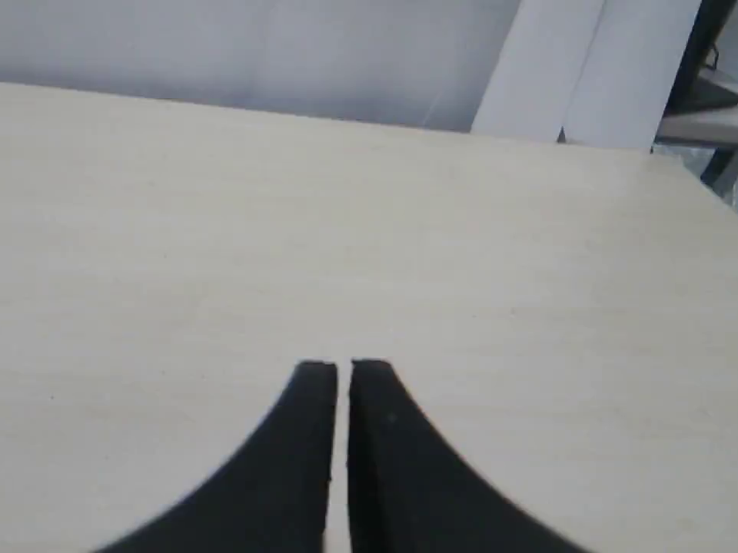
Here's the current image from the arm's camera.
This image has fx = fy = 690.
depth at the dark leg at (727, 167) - 110.4 cm.
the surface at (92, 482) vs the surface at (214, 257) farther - The surface at (214, 257).
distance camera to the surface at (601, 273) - 56.4 cm.
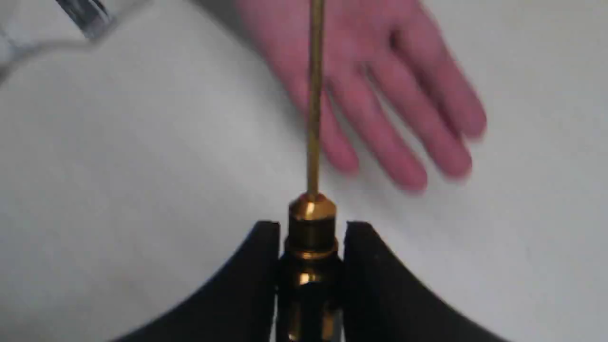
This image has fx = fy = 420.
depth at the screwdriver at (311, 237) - 10.6 cm.
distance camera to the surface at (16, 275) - 33.1 cm.
